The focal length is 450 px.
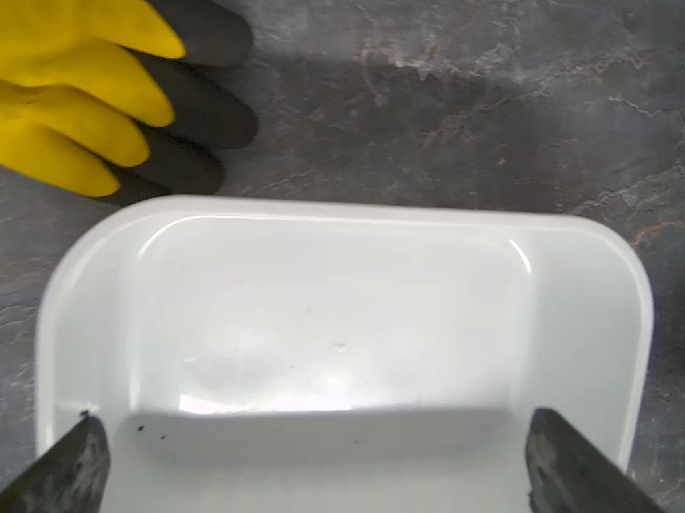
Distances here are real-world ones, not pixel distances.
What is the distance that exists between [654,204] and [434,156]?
0.454 feet

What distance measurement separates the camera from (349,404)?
25.9cm

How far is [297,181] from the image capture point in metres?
0.218

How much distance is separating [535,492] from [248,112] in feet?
0.546

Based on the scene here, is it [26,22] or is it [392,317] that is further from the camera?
[392,317]

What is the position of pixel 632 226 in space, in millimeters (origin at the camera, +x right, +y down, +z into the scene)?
(166, -18, 269)

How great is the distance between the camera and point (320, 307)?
9.39 inches

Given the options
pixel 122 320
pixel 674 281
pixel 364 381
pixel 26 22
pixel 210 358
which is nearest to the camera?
pixel 26 22

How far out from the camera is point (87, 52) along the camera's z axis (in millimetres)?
161

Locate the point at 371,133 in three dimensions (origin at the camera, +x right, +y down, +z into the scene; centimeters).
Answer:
(1.4, -5.9, 22.0)

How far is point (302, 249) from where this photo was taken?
22.6cm

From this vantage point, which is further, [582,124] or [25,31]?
[582,124]

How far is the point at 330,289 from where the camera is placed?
0.236 m

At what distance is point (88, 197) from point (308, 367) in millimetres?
136

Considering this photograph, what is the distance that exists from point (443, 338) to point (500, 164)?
0.095m

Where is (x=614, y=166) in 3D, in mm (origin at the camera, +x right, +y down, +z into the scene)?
(151, -48, 257)

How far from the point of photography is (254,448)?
0.246m

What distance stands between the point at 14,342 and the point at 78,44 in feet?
0.440

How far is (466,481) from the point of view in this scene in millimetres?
265

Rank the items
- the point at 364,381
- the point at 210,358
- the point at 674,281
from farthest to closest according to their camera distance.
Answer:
the point at 674,281 > the point at 364,381 > the point at 210,358

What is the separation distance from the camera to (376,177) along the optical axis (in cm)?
22.7

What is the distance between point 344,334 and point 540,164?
0.447 feet

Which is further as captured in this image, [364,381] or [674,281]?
[674,281]
